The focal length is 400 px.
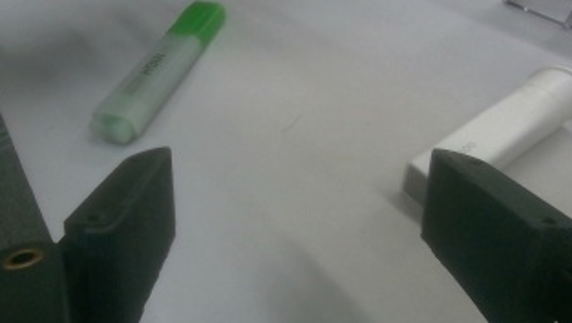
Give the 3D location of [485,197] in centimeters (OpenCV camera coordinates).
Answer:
(3.9, 0.7, 8.1)

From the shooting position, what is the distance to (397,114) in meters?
0.198

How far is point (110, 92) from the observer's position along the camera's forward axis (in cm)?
21.5

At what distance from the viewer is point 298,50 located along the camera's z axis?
9.26 inches

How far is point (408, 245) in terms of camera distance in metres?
0.153

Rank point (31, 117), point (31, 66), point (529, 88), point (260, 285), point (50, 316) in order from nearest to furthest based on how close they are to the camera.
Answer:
point (50, 316), point (260, 285), point (529, 88), point (31, 117), point (31, 66)

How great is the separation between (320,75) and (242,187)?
0.085 m

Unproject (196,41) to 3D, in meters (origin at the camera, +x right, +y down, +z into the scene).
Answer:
(-0.053, -0.071, 0.228)

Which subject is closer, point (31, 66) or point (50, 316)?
point (50, 316)

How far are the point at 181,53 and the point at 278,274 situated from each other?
0.137 m

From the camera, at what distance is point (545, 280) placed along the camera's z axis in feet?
0.235

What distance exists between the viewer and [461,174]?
8.9cm

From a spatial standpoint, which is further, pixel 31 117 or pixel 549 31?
pixel 549 31

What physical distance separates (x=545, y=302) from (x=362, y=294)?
0.242ft

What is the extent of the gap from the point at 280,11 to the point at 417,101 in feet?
0.381

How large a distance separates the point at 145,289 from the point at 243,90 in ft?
0.491

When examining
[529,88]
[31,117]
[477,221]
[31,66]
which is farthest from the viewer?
[31,66]

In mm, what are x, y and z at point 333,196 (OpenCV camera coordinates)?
(19, 14, 168)

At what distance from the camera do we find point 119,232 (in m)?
0.065

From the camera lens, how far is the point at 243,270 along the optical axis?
14.7cm

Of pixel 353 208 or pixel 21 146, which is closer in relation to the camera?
pixel 353 208

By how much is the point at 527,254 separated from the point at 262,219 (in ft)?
0.339

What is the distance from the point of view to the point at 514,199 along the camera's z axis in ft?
0.253
